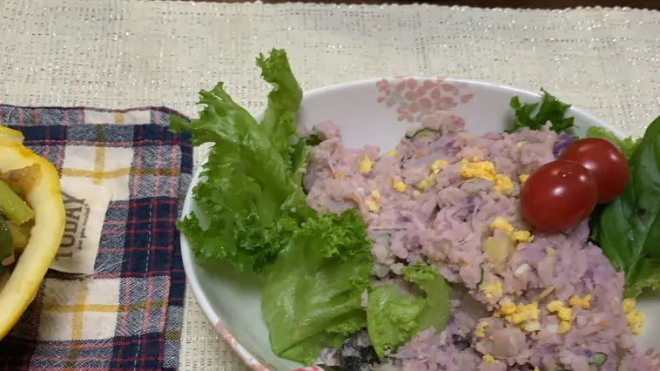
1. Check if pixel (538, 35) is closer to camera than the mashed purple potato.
no
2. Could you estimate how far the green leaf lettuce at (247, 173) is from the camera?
Looks like 0.397 m.
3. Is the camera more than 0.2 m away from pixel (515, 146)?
yes
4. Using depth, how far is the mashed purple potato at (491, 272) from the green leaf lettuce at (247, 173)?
Straight line: 0.115 m.
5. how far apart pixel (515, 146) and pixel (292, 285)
I'd say 0.122 m.
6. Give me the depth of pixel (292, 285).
Looks like 0.396 m.
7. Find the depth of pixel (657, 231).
Maybe 0.400 m.
